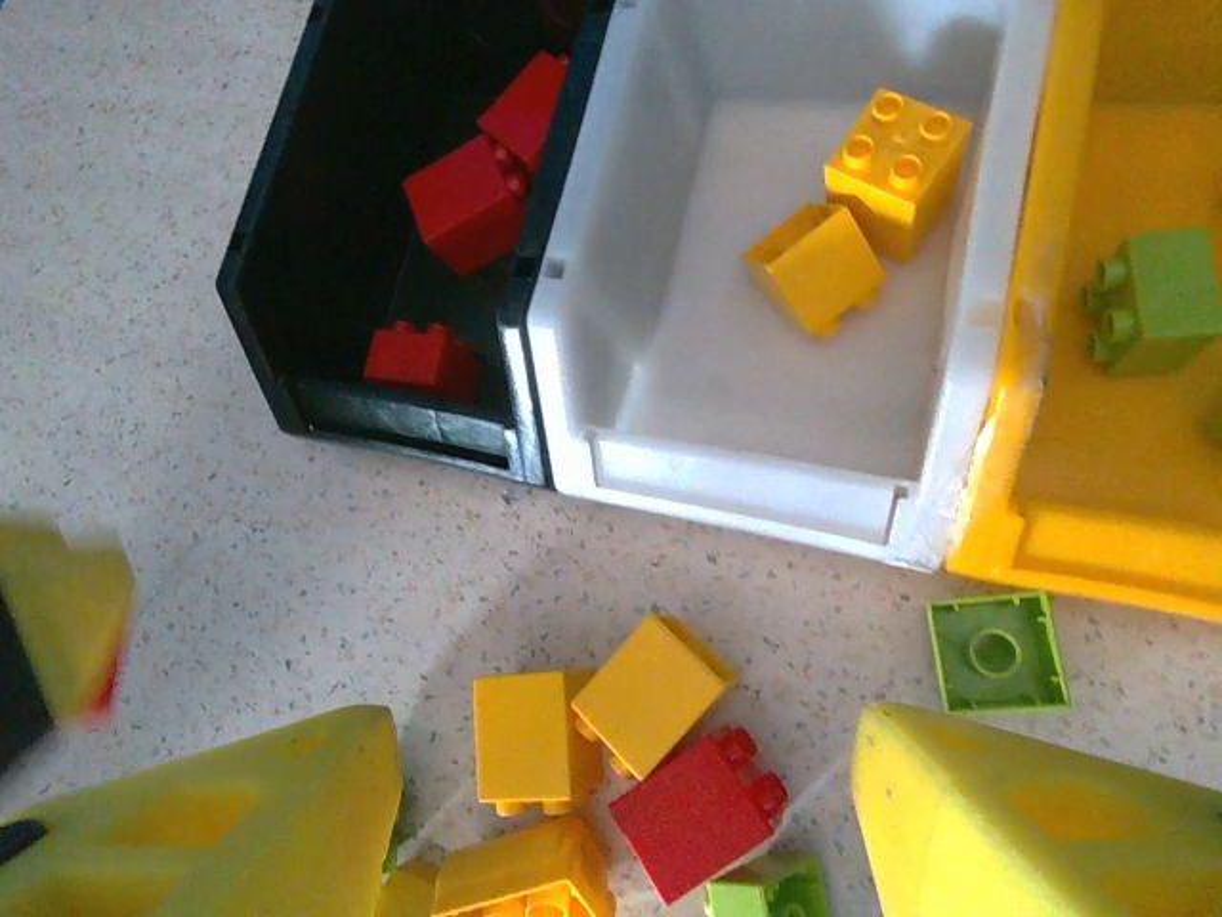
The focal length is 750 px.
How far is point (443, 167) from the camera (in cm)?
29.0
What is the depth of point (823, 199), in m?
0.272
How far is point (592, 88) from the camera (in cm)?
22.2
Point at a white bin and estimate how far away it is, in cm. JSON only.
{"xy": [694, 405], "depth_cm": 27.0}
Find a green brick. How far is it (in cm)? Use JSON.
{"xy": [1152, 297], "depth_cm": 20.2}
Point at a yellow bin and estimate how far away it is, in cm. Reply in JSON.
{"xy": [1096, 469], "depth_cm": 22.5}
